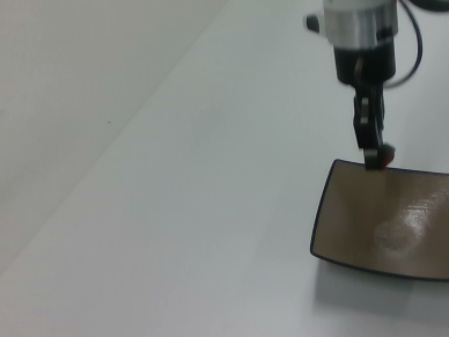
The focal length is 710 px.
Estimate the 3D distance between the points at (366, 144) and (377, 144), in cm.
1.5
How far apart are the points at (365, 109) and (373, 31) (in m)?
0.099
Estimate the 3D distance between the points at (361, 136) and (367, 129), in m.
0.016
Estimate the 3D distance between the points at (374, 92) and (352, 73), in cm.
4.0
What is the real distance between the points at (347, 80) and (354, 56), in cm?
3.6
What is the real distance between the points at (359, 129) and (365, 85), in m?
0.055
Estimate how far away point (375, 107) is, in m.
0.891
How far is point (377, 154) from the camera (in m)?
0.931
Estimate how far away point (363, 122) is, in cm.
86.5
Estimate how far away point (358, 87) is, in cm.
87.6
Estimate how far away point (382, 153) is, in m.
0.971
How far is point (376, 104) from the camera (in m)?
0.900
